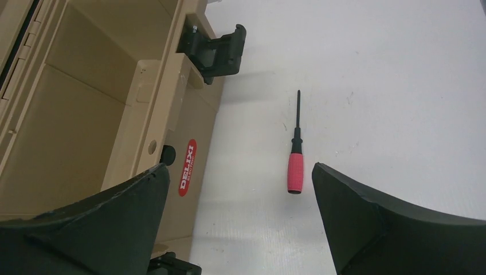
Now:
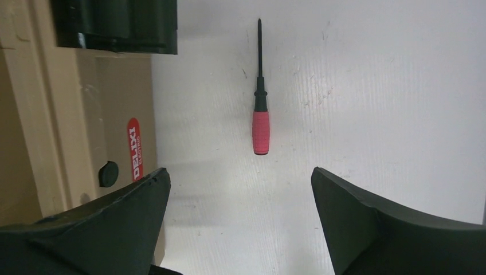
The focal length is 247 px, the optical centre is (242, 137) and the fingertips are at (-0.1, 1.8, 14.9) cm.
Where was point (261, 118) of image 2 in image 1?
[296, 158]
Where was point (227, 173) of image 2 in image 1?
[260, 214]
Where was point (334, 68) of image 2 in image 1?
[360, 125]
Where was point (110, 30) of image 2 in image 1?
[202, 62]
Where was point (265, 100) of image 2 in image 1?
[300, 146]
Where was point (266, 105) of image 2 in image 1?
[301, 150]
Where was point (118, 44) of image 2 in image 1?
[204, 70]
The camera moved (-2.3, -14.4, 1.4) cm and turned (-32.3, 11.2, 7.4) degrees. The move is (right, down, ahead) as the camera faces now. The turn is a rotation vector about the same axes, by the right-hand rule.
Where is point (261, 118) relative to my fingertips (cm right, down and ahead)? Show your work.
Same point in image 1: (296, 158)
Lens distortion: small
Corrected for the turn = (296, 158) rotated by (32.3, -11.2, -7.4) degrees = (242, 5)
Shift in y = 5 - 118 = -113 px
Pixels from centre = 5 - 137 = -132 px
Depth = (focal length * move down - pixels from centre * move ahead) / shift = (247 * (-14.4) - (-132) * 1.4) / (-113) = (-3556.8 - (-184.8)) / (-113) = -3372 / (-113) = 29.8 cm
Right of the camera = (x - centre x) * depth / focal length = (261 - 242) * 29.8 / 247 = 2.3 cm
Down from the camera = (y - centre y) * depth / focal length = (118 - 137) * 29.8 / 247 = -2.3 cm
Offset = (right, down, depth) - fingertips = (2.3, -2.3, 29.8) - (-0.1, 1.8, 14.9) = (2.4, -4.1, 14.9) cm
If I closed now, would that point be between the fingertips? no
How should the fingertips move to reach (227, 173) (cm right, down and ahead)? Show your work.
Same point in image 1: (260, 214)
Lens distortion: small
Corrected for the turn = (260, 214) rotated by (32.3, -11.2, -7.4) degrees = (211, 71)
Shift in y = 71 - 173 = -102 px
Pixels from centre = 71 - 137 = -66 px
Depth = (focal length * move down - pixels from centre * move ahead) / shift = (247 * (-14.4) - (-66) * 1.4) / (-102) = (-3556.8 - (-92.4)) / (-102) = -3464.4 / (-102) = 34.0 cm
Right of the camera = (x - centre x) * depth / focal length = (227 - 242) * 34.0 / 247 = -2.1 cm
Down from the camera = (y - centre y) * depth / focal length = (173 - 137) * 34.0 / 247 = 5.0 cm
Offset = (right, down, depth) - fingertips = (-2.1, 5.0, 34.0) - (-0.1, 1.8, 14.9) = (-2.0, 3.2, 19.1) cm
If I closed now, would that point be between the fingertips? no
